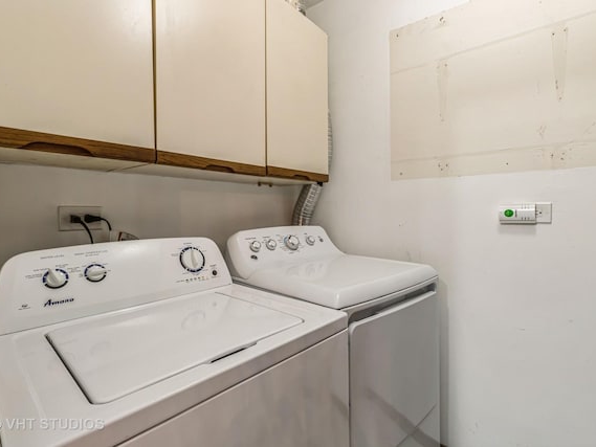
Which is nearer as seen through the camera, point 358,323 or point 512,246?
point 358,323

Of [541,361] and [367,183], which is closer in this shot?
[541,361]

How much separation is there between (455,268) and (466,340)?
1.00ft

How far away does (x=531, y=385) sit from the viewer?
1.24 metres

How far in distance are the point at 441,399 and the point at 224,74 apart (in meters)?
1.59

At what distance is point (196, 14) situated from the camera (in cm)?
102

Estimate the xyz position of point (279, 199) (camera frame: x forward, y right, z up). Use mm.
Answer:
(1830, -108, 137)

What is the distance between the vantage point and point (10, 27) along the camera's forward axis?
2.26 feet

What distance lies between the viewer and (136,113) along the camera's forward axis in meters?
0.90

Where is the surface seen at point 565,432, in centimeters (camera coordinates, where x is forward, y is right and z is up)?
(117, 95, -75)

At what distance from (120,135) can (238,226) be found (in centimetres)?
80

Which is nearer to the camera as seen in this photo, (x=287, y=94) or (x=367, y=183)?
(x=287, y=94)

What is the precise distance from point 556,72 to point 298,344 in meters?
1.28

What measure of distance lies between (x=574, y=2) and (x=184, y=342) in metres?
1.59

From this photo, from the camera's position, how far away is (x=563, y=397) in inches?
46.3

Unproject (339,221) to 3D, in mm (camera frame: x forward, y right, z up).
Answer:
(1745, 225, 11)

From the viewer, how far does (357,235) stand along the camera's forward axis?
1.68 metres

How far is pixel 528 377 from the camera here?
4.06 feet

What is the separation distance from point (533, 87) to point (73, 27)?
1.46 metres

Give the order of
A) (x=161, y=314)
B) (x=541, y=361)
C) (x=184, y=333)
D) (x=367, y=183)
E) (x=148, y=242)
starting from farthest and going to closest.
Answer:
(x=367, y=183)
(x=541, y=361)
(x=148, y=242)
(x=161, y=314)
(x=184, y=333)

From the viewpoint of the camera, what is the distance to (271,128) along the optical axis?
129 cm

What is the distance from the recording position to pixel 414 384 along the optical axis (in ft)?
3.71

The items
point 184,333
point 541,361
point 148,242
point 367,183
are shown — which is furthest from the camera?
point 367,183
